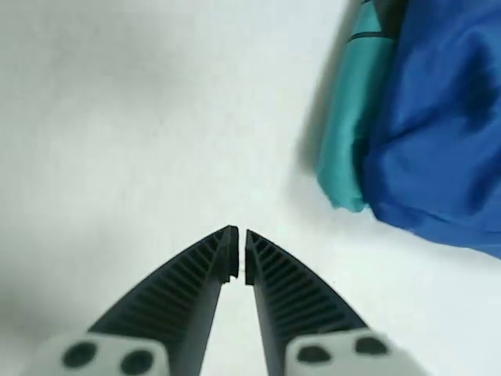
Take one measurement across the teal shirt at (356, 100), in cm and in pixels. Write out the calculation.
Actual size ~ 2.5 cm
Edge pixels: (332, 96), (378, 105)
Apparent size = sqrt((378 - 332)**2 + (105 - 96)**2) = 47 px
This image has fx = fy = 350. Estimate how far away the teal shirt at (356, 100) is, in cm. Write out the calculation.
Distance = focal length * actual size / apparent size = 350 * 2.5 / 47 = 18.6 cm
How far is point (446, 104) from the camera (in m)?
0.17
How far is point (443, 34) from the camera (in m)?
0.16
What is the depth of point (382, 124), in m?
0.17
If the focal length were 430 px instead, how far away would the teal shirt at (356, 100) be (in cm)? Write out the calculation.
Distance = focal length * actual size / apparent size = 430 * 2.5 / 47 = 22.9 cm
